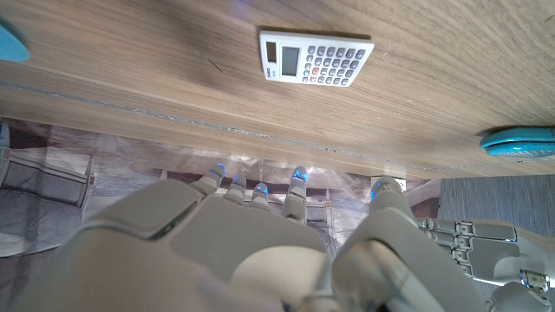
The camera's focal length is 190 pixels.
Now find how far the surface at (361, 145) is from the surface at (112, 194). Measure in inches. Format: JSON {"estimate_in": 25.2}
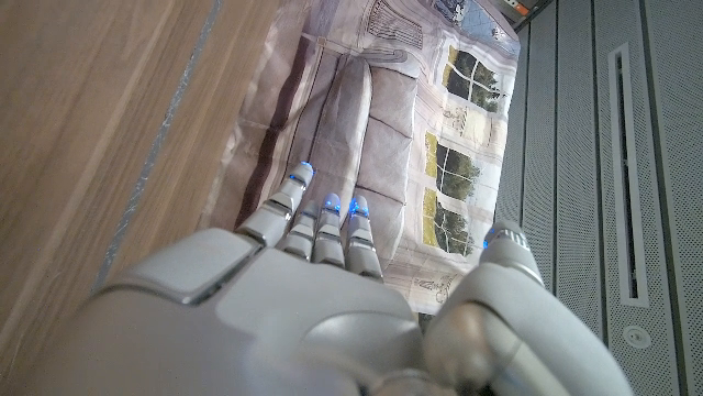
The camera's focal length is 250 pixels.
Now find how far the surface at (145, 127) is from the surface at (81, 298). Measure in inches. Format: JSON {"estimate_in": 6.7}
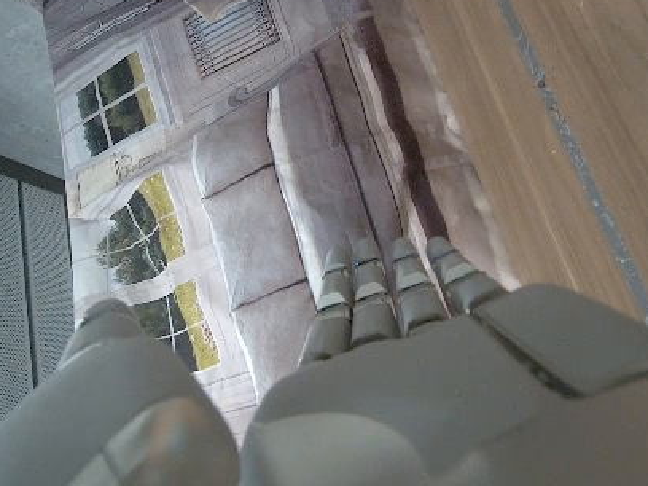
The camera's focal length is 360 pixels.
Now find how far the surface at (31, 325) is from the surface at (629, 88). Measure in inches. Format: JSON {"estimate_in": 65.8}
